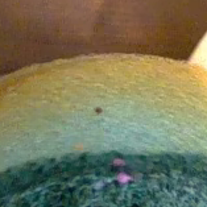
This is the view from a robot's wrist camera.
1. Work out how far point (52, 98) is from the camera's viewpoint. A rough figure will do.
71 millimetres
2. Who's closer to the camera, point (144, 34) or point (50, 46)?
point (50, 46)
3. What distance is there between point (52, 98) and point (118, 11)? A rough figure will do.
152 millimetres
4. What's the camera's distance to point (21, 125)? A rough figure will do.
68 millimetres
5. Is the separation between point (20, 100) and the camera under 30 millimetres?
no
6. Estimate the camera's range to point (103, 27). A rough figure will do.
209 millimetres
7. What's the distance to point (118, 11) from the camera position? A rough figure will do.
215 millimetres
